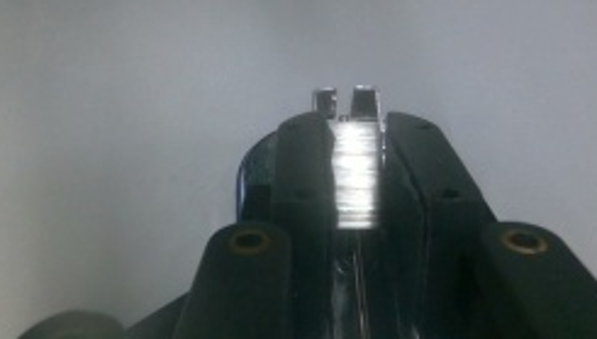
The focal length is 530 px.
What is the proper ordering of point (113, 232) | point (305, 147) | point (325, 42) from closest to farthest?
1. point (305, 147)
2. point (113, 232)
3. point (325, 42)

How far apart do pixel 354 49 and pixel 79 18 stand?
0.314 feet

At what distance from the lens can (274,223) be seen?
7.7 cm

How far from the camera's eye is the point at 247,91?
0.165 metres

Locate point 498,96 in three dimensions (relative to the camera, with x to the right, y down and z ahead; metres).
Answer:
(0.062, -0.023, 0.161)

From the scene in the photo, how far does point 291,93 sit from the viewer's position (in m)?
0.164

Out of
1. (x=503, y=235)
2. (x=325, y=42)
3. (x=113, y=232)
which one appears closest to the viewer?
(x=503, y=235)

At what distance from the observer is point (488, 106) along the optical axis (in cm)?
15.9

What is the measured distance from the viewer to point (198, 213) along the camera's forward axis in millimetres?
149

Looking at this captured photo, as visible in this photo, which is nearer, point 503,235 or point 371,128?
point 503,235

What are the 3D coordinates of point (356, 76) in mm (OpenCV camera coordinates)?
(19, -29, 165)

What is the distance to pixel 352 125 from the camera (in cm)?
9.5

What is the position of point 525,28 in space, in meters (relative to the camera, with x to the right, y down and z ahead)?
(0.075, -0.047, 0.171)

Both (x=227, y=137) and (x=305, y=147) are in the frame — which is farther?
(x=227, y=137)

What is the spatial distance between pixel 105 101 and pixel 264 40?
54 mm

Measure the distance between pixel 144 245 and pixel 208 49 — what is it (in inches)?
2.60

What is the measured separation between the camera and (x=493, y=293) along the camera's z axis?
6.3 centimetres

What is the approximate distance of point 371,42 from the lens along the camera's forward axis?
17.1cm

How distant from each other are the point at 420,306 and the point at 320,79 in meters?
0.101

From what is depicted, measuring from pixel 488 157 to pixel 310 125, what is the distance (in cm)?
7.8

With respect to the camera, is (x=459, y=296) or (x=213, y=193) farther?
(x=213, y=193)

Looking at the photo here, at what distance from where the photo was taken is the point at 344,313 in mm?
89

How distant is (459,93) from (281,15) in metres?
0.064
